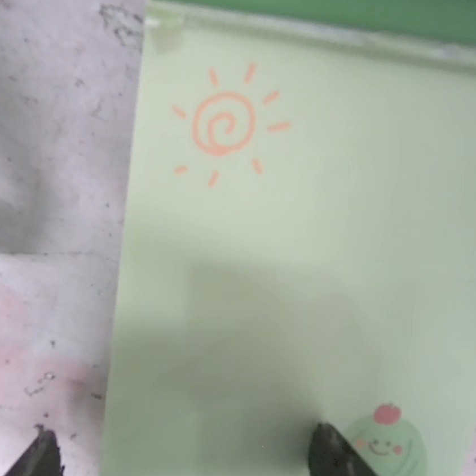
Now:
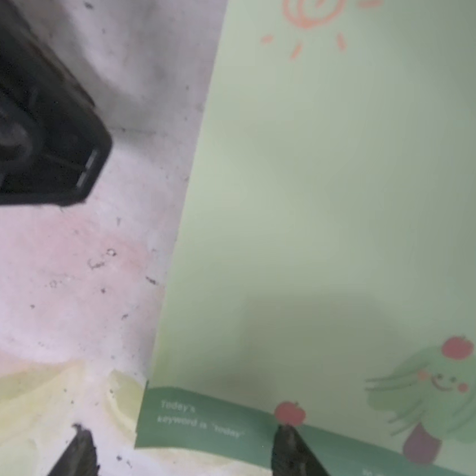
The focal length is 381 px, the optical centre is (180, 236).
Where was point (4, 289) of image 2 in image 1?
out of view
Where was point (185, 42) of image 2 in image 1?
[99, 162]
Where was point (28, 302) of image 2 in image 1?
out of view
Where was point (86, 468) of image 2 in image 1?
on the gripper
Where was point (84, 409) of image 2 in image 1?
out of view
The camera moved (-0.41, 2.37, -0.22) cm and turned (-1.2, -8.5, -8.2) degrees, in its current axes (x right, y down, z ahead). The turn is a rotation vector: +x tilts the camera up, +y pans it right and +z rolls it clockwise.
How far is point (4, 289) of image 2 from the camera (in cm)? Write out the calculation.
Match in image 1: out of view, so can't triangulate
Depth ≈ 11.6 cm
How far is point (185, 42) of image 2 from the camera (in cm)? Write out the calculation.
Match in image 1: (99, 162)
Lens distortion: small, but non-square pixels can throw off triangulation
Depth ≈ 9.0 cm
